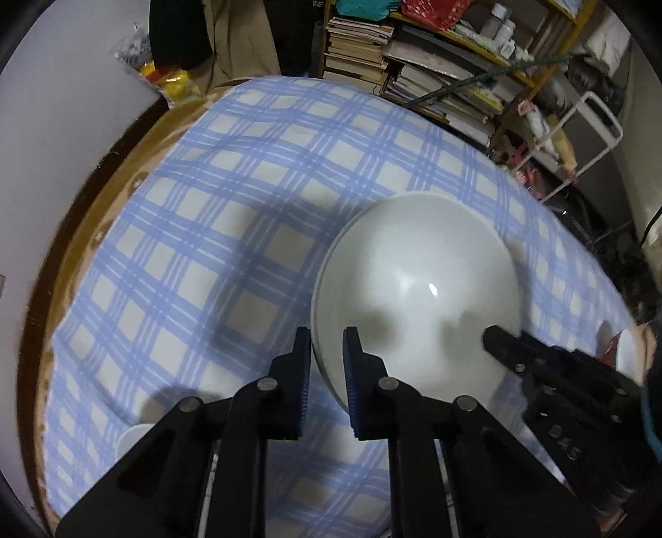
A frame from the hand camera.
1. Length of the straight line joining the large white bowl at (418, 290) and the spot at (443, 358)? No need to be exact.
50 millimeters
